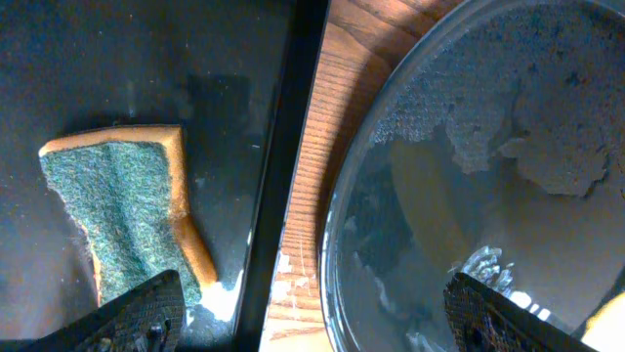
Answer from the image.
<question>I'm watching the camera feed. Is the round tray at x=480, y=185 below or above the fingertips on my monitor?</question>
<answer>Above.</answer>
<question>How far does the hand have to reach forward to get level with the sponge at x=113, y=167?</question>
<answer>0.058 m.</answer>
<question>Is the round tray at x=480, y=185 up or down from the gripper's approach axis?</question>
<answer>Down.</answer>
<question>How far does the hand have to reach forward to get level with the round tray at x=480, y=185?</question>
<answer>0.131 m.</answer>
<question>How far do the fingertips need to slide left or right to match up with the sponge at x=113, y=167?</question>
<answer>0.090 m to the left.</answer>
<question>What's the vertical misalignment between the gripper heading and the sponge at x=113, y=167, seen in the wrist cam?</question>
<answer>0.013 m up.</answer>
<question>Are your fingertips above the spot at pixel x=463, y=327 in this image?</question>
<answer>Yes.</answer>
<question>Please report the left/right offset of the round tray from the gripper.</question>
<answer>0.120 m to the right.</answer>
